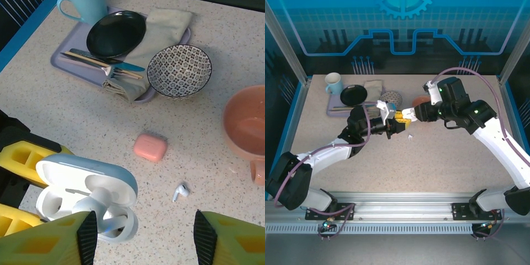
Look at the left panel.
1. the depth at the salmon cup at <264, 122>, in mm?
Approx. 389 mm.
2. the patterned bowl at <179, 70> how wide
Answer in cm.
Approx. 11.8 cm.
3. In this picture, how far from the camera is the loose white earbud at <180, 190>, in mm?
Approx. 380 mm.
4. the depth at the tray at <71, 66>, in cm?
Approx. 55.6 cm.
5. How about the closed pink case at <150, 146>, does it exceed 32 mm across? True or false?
True.
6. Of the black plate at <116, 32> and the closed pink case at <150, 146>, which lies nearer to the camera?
The closed pink case.
